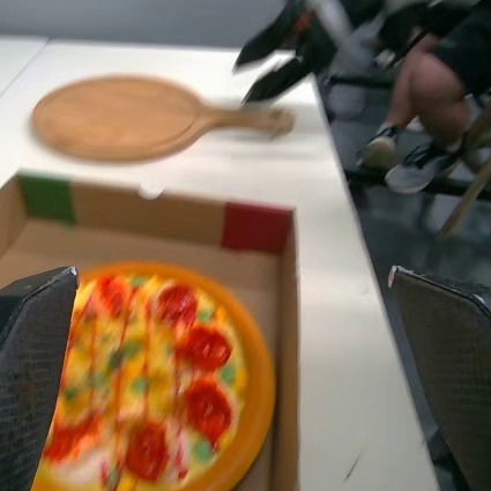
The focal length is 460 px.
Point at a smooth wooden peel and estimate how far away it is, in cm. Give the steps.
Position in the image: (110, 117)
Endpoints: (32, 118), (292, 118)
Size in pixels = 292 - 32 = 260 px
Real size ≈ 28.2 cm
Depth = focal length · real size / size in pixels = 460 · 28.2 / 260 = 49.9 cm
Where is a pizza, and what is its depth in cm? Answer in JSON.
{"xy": [156, 381], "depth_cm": 25.5}
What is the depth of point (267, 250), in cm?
35.5
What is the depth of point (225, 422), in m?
0.23
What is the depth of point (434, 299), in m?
0.09
